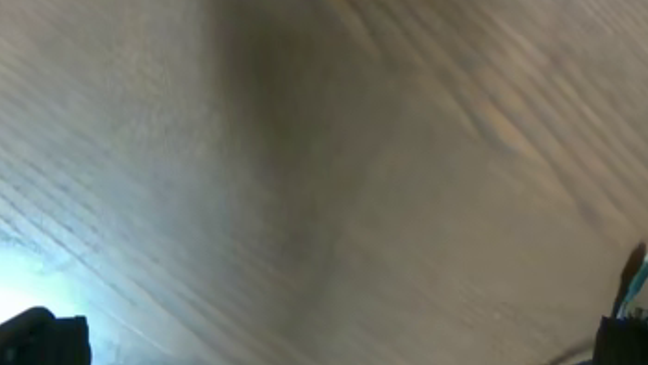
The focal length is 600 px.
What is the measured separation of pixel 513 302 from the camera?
367 millimetres

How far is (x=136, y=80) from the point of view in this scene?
11.98 inches

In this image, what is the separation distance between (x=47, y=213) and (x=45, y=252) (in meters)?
0.019

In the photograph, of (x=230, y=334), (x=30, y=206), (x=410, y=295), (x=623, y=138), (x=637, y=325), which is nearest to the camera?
(x=637, y=325)

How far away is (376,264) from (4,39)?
0.222m

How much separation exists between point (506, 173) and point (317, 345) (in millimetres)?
150

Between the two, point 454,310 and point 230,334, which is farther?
point 454,310

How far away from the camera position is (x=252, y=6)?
318 millimetres

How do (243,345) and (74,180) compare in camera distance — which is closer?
(74,180)

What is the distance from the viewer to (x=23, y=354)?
0.087 metres

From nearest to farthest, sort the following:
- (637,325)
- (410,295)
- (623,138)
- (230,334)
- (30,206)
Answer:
(637,325), (30,206), (230,334), (410,295), (623,138)

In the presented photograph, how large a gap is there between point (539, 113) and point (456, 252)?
3.99 inches

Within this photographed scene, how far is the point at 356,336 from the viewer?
1.120 ft

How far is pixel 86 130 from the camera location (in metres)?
0.300

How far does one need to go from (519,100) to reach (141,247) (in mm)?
233

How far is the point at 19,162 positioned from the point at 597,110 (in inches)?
13.20

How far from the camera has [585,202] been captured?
0.379 meters

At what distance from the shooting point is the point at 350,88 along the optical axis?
33.4 centimetres

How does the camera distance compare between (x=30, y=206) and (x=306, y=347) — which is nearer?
(x=30, y=206)

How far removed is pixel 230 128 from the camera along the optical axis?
318mm

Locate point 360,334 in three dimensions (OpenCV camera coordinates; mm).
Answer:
(21, 84, 342)

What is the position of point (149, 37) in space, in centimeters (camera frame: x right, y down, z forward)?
(-8.9, -7.4, 30.5)

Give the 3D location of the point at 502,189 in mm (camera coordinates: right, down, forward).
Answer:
(108, 4, 362)
